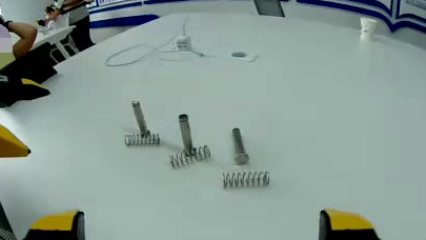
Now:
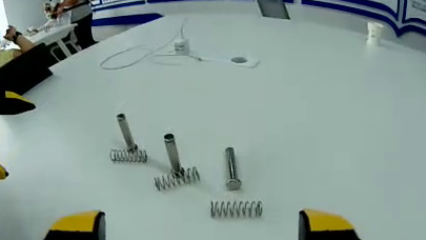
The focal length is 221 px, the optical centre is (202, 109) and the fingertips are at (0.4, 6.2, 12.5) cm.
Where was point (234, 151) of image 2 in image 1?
[240, 131]
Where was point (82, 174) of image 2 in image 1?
[97, 157]
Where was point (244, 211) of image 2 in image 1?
[253, 180]
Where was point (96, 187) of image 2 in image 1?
[110, 169]
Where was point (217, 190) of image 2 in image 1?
[227, 164]
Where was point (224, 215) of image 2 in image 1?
[235, 185]
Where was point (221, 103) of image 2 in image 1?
[225, 92]
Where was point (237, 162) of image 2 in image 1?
[243, 140]
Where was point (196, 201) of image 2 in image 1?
[208, 175]
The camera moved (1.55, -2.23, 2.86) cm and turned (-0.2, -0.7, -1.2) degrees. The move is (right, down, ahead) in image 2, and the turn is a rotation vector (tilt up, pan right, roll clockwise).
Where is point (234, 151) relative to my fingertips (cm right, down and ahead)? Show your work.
Match in image 1: (240, 131)
Lens distortion: small
Without the rotation = (240, 131) rotated by (0.2, 0.7, 1.2) degrees = (242, 131)
Disparity in y = 131 - 151 = -20 px
Pixels from centre = 131 - 109 = 22 px
Depth = (focal length · move down - pixels from centre · move ahead) / disparity = (221 · (-2.23) - 22 · 2.86) / (-20) = (-492.83 - 62.92) / (-20) = -555.75 / (-20) = 27.8 cm
Right of the camera = (x - centre x) · depth / focal length = (234 - 202) · 27.8 / 221 = 4.0 cm
Down from the camera = (y - centre y) · depth / focal length = (151 - 109) · 27.8 / 221 = 5.3 cm
From the fingertips = (right, down, depth) - fingertips = (4.0, 5.3, 27.8) - (0.4, 6.2, 12.5) = (3.6, -0.9, 15.3) cm
Between the fingers? no
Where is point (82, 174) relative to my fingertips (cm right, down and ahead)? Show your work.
Match in image 1: (97, 157)
Lens distortion: too large to triangulate
Depth ≈ 26.3 cm
Right of the camera ≈ -16.5 cm
Down from the camera ≈ 8.9 cm
From the fingertips = (right, down, depth) - fingertips = (-16.5, 8.9, 26.3) - (0.4, 6.2, 12.5) = (-16.9, 2.7, 13.8) cm
Between the fingers? no
